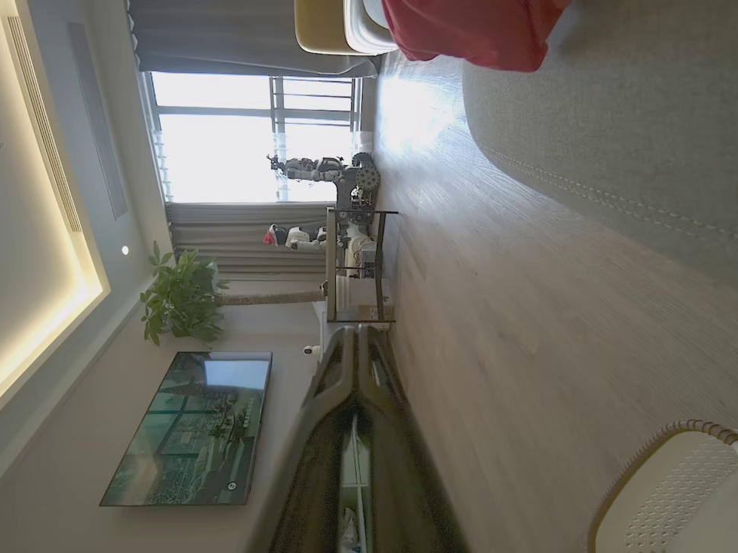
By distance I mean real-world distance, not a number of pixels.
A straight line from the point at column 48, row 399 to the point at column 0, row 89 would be 2.33 m long.
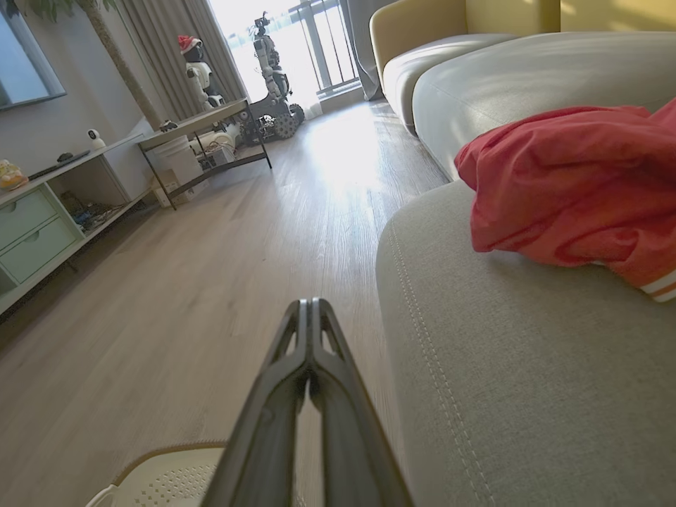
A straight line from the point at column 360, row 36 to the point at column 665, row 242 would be 3.65 m long.
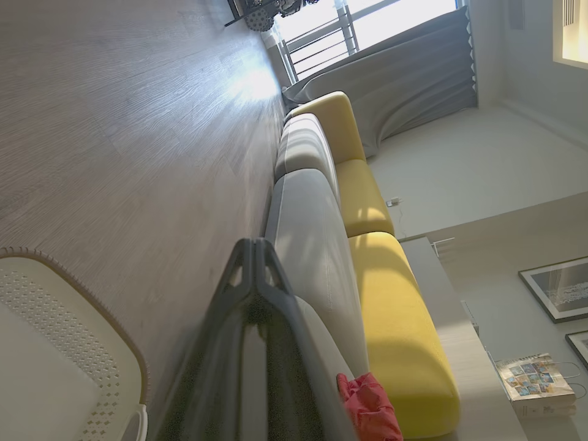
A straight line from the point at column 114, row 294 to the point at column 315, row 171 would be 1.42 m long.
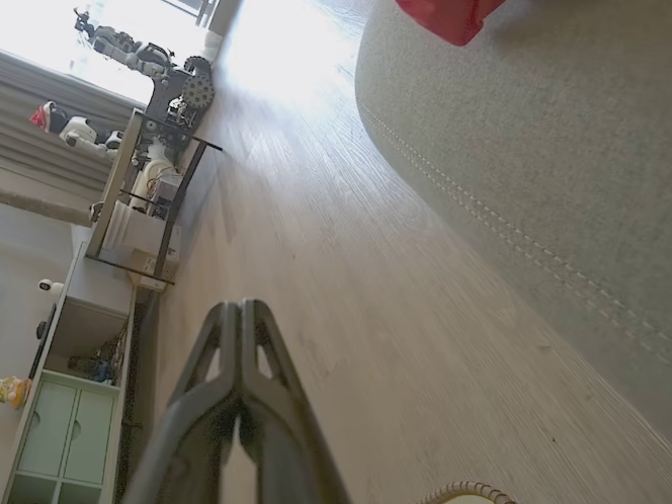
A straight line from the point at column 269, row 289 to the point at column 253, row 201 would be 0.47 m long.
